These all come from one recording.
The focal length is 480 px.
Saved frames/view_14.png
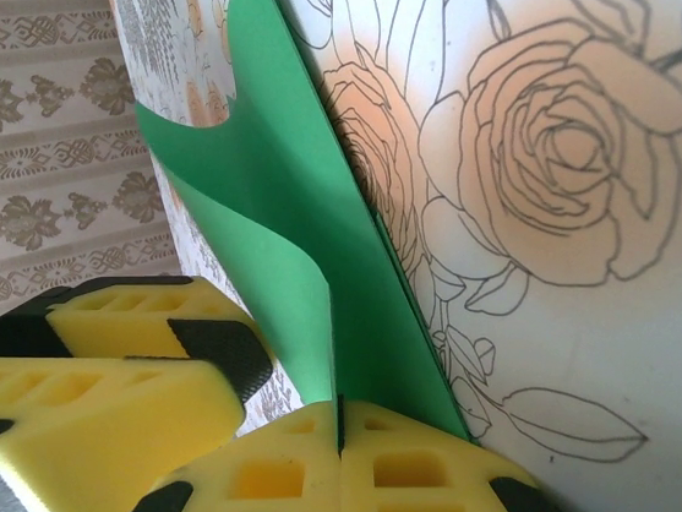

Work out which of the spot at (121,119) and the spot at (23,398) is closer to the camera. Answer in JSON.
{"result": "spot at (23,398)"}
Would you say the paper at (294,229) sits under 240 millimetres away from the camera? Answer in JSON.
{"result": true}
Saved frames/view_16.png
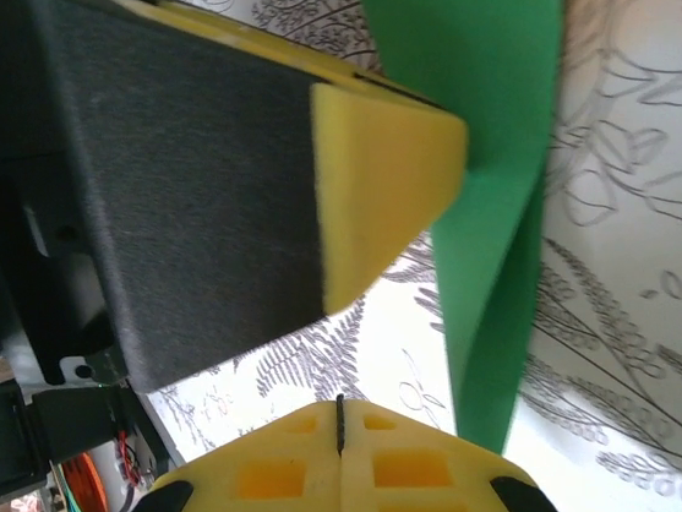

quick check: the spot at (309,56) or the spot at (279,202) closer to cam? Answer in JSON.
{"result": "spot at (279,202)"}
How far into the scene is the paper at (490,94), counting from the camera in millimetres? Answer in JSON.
{"result_mm": 91}
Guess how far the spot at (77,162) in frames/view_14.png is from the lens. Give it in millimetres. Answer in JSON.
{"result_mm": 583}
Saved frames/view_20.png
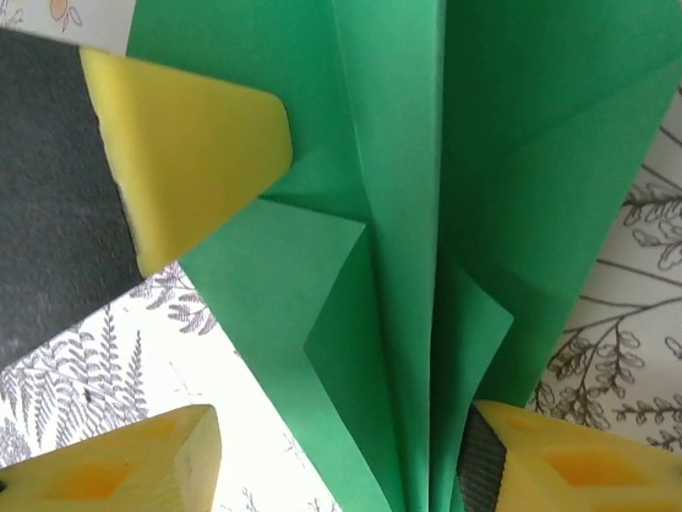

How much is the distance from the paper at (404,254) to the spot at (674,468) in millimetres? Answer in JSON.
{"result_mm": 49}
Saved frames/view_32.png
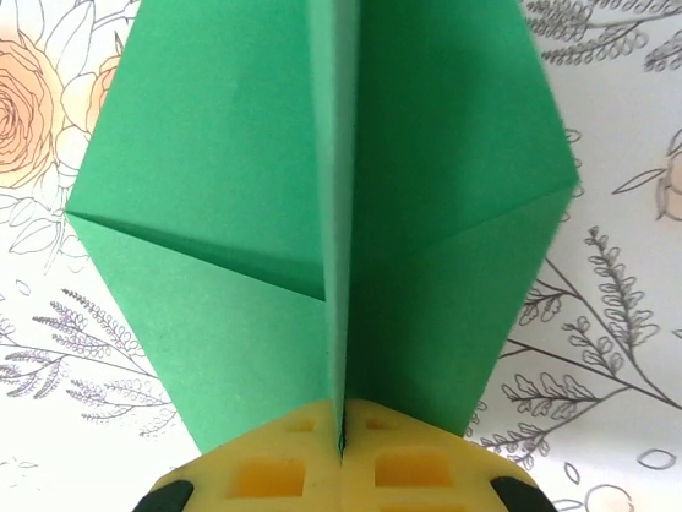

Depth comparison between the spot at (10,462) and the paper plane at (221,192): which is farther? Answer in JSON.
{"result": "spot at (10,462)"}
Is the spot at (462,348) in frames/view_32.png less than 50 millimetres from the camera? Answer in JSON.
{"result": false}
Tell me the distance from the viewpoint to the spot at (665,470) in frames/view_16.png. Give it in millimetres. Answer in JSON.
{"result_mm": 86}
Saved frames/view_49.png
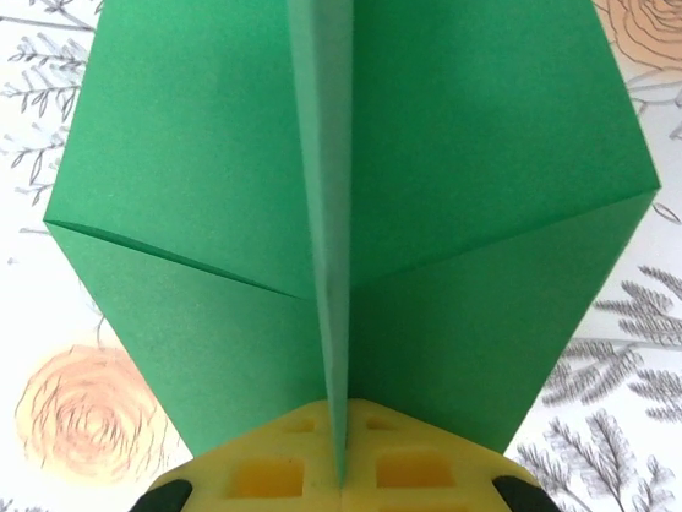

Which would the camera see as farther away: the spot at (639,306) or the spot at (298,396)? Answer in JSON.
{"result": "spot at (639,306)"}
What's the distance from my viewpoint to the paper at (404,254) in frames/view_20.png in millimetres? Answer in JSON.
{"result_mm": 88}
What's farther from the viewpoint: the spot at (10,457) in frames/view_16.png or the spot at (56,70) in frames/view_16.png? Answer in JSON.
{"result": "spot at (10,457) in frames/view_16.png"}
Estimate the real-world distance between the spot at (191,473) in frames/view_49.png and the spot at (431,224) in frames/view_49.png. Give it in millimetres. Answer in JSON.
{"result_mm": 52}
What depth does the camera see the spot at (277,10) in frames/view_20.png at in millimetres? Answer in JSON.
{"result_mm": 87}
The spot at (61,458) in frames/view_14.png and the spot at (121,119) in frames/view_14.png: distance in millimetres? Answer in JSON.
{"result_mm": 601}
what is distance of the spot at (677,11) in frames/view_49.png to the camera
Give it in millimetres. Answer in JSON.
{"result_mm": 107}
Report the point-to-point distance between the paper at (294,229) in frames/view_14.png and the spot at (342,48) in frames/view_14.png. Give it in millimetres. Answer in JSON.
{"result_mm": 38}
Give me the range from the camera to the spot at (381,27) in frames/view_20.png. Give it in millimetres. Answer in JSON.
{"result_mm": 80}
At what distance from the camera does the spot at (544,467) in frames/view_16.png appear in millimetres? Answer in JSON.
{"result_mm": 105}
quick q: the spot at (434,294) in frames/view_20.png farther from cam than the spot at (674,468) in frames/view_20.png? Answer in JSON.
{"result": true}
